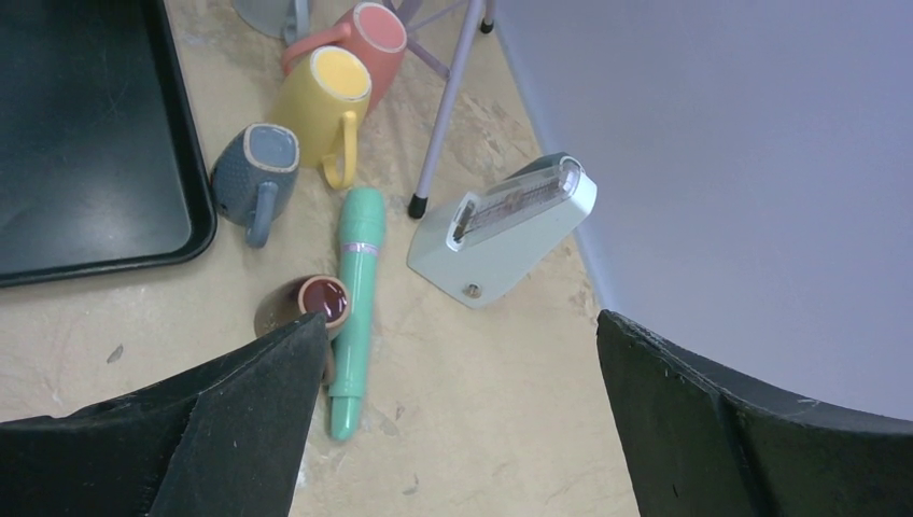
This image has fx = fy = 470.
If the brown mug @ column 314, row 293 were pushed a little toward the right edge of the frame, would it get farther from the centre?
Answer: No.
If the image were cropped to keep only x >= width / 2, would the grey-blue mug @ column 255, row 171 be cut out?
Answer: Yes.
